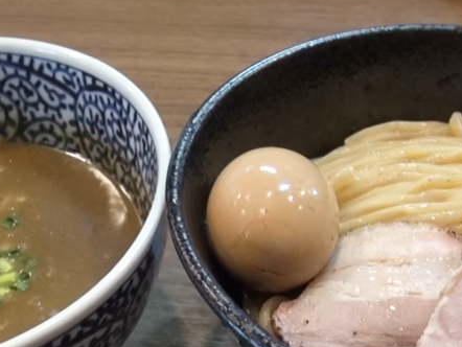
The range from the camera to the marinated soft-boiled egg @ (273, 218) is 0.331 metres.
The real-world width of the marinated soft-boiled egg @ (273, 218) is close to 0.041 metres.
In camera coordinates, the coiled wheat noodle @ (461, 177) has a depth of 0.384 metres.
